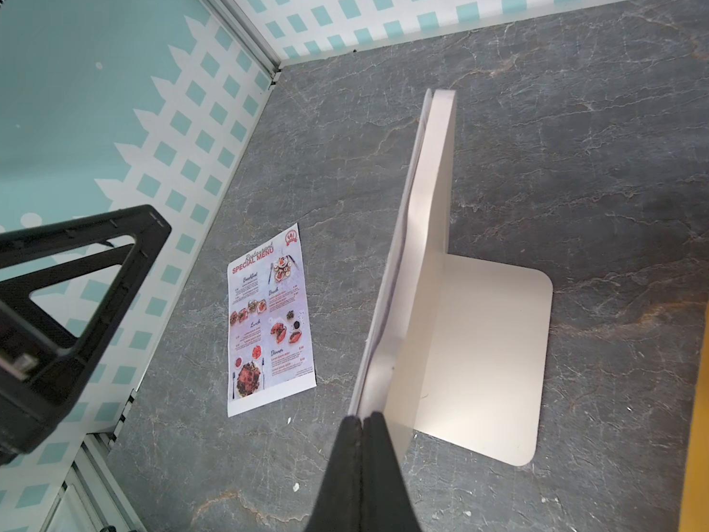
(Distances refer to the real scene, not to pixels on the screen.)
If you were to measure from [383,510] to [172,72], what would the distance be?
0.69m

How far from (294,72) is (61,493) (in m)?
0.78

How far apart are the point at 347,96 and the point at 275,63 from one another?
0.28 m

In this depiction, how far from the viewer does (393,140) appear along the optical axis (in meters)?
0.42

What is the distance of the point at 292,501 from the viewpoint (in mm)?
338

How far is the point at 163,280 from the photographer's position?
610mm

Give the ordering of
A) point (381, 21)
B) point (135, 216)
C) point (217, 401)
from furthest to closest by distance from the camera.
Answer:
point (381, 21), point (217, 401), point (135, 216)

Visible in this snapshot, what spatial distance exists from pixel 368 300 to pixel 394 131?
21.6cm

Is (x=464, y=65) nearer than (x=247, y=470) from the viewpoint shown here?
No

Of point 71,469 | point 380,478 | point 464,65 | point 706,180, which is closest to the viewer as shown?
point 380,478

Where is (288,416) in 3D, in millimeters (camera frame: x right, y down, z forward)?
(-74, 160, 372)

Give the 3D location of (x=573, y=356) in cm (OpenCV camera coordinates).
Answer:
(17.7, 6.8, 25.6)

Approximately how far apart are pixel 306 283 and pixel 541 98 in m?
0.34

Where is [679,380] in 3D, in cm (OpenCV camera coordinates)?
(22.8, 7.5, 22.1)

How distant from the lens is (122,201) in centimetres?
53.6

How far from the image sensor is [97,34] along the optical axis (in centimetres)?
47.2

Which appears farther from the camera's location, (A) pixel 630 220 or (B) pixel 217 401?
(B) pixel 217 401

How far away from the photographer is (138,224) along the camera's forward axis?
0.15 m

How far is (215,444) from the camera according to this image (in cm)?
41.4

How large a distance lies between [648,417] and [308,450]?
297mm

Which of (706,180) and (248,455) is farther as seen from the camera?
(248,455)

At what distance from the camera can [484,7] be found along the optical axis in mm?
428

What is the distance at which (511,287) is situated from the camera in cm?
29.2
